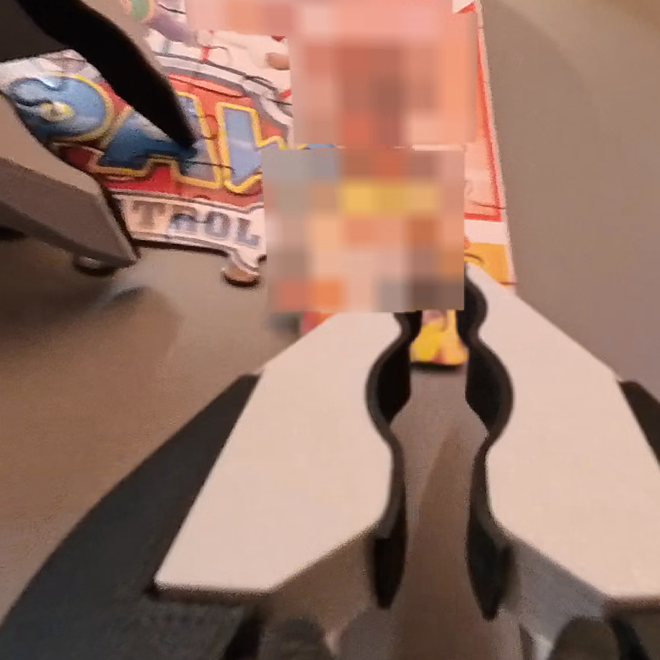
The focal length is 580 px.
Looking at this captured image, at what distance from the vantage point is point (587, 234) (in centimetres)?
22.1

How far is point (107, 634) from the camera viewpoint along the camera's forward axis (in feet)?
0.217

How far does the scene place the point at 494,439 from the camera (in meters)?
0.081

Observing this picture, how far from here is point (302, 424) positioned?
0.088 m

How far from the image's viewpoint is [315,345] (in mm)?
104

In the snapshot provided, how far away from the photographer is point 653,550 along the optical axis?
62 mm

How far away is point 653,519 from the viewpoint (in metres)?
0.065
